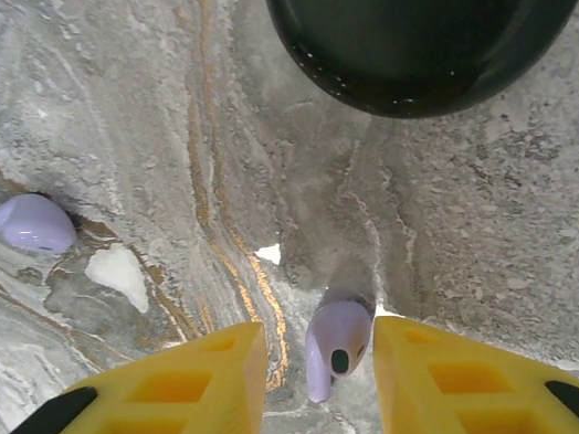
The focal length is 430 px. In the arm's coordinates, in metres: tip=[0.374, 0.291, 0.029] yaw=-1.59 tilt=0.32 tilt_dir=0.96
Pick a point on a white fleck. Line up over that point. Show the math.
White fleck: at (112, 267)
Where the gripper would land: (323, 328)
Gap right in the picture ≈ -0.064 m
Gap up in the picture ≈ 0.004 m
Picture right, in the arm's axes = (cos(yaw), sin(yaw)) = (cos(-1.59), sin(-1.59)) = (-0.019, -1.000)
Picture up, in the arm's axes = (-sin(yaw), cos(yaw)) = (1.000, -0.019)
Move = gap right · picture right + gap up · picture up = -0.064 · (-0.019, -1.000) + 0.004 · (1.000, -0.019) = (0.005, 0.064) m
Goal = tip + move = (0.374, 0.291) + (0.005, 0.064) = (0.379, 0.355) m
Distance to move = √(0.005² + 0.064²) = 0.064 m
Lined up to begin with (within 0.02 m)? 0.064 ≥ 0.02, so no
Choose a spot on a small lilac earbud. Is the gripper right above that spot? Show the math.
Small lilac earbud: at (33, 224)
Where the gripper would land: (323, 328)
Gap right in the picture ≈ -0.076 m
Gap up in the picture ≈ 0.020 m
Picture right, in the arm's axes = (cos(yaw), sin(yaw)) = (cos(-1.59), sin(-1.59)) = (-0.019, -1.000)
Picture up, in the arm's axes = (-sin(yaw), cos(yaw)) = (1.000, -0.019)
Move = gap right · picture right + gap up · picture up = -0.076 · (-0.019, -1.000) + 0.020 · (1.000, -0.019) = (0.021, 0.076) m
Goal = tip + move = (0.374, 0.291) + (0.021, 0.076) = (0.395, 0.367) m
Distance to move = √(0.021² + 0.076²) = 0.079 m
Lined up (within 0.02 m)? 0.079 ≥ 0.02, so no
